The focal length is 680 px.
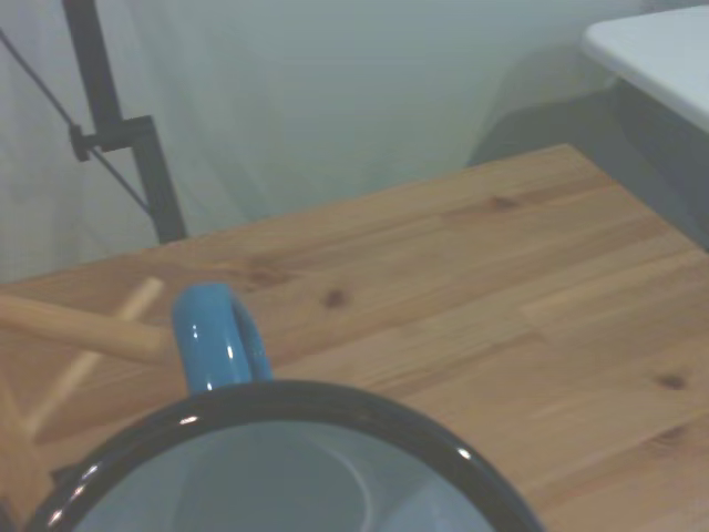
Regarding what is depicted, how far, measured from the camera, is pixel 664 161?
118.0cm

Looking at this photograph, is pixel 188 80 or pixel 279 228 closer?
pixel 279 228

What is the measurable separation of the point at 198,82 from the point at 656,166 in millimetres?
806

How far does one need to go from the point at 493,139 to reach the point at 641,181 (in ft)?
1.180

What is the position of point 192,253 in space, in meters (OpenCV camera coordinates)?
(-0.132, -0.014, 0.563)

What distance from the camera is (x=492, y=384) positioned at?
46.6cm

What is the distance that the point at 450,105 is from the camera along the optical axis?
980mm

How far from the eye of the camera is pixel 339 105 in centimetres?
90.3

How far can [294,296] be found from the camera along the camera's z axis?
0.526 metres

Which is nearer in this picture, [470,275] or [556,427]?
[556,427]

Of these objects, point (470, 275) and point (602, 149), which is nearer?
point (470, 275)

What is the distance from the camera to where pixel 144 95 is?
2.587ft

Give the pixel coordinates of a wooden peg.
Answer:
(83, 329)

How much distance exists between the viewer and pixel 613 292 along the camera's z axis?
0.539 meters

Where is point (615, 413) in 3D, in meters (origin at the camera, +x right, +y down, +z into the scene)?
(0.172, 0.095, 0.450)

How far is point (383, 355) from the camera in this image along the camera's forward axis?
19.03 inches

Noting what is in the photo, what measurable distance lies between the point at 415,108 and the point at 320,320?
53.4 centimetres

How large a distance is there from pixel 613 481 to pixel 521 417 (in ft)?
0.213
